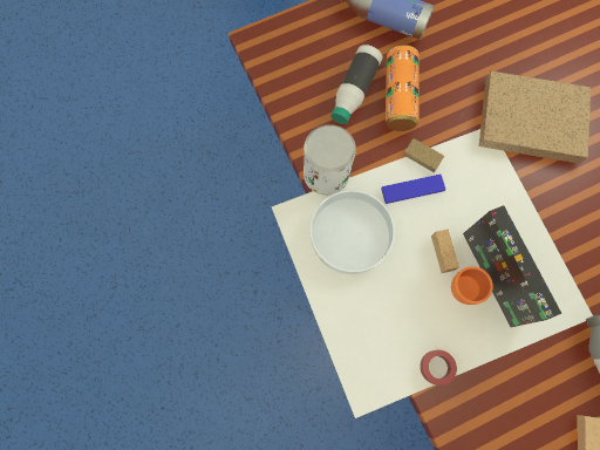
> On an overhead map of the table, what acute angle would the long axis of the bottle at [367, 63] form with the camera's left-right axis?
65 degrees.
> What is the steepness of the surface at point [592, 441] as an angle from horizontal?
1 degree.
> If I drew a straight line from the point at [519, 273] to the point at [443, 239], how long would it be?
131 mm.
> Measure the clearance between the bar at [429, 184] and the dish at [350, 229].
13 mm.
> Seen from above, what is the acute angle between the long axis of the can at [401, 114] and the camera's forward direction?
3 degrees.
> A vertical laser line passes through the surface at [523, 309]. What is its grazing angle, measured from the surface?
0 degrees.
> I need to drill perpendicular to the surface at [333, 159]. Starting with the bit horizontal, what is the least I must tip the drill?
90 degrees.
